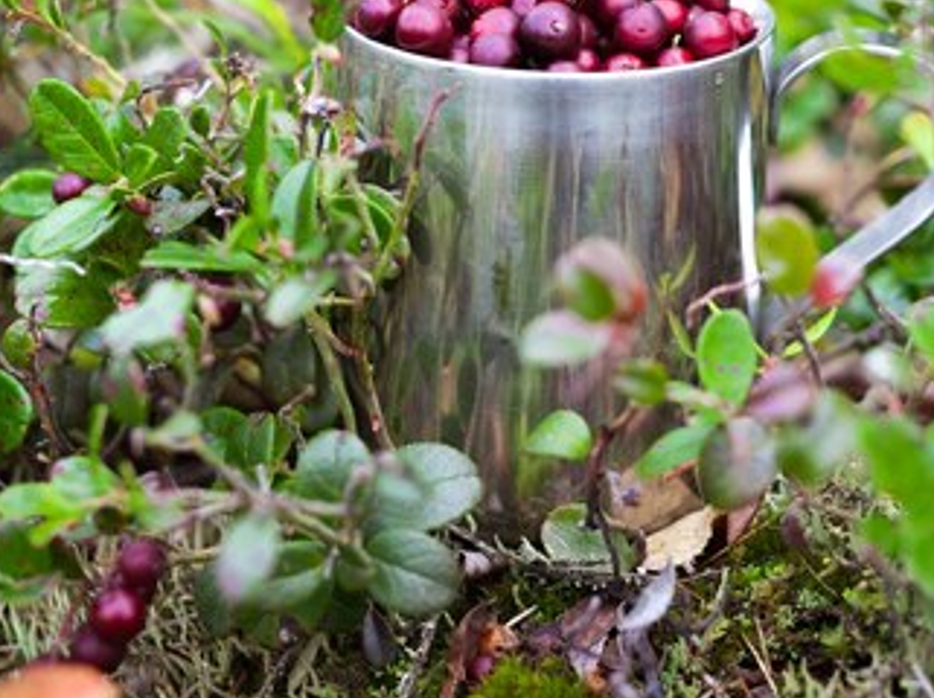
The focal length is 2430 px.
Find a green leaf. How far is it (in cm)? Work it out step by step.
Pixel: (199, 260)
Opposite edges: (144, 254), (263, 266)
Apparent span = √((263 − 144)² + (266 − 254)²) = 120 px
Physical span ≈ 2.0 cm
Depth = focal length × physical span / apparent span = 2430 × 2.0 / 120 = 40.5 cm
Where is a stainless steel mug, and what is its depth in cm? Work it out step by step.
Pixel: (548, 205)
Opposite edges: (373, 379), (874, 36)
Apparent span = √((874 − 373)² + (379 − 36)²) = 607 px
Physical span ≈ 11.0 cm
Depth = focal length × physical span / apparent span = 2430 × 11.0 / 607 = 44.0 cm
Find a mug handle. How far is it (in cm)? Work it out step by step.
Pixel: (926, 187)
Opposite edges: (845, 36), (906, 237)
Apparent span = √((906 − 845)² + (237 − 36)²) = 210 px
Physical span ≈ 4.0 cm
Depth = focal length × physical span / apparent span = 2430 × 4.0 / 210 = 46.3 cm
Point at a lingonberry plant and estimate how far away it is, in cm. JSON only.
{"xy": [77, 260], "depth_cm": 45.6}
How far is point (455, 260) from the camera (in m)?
0.440
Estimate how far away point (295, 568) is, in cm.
41.0
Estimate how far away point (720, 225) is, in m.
0.454
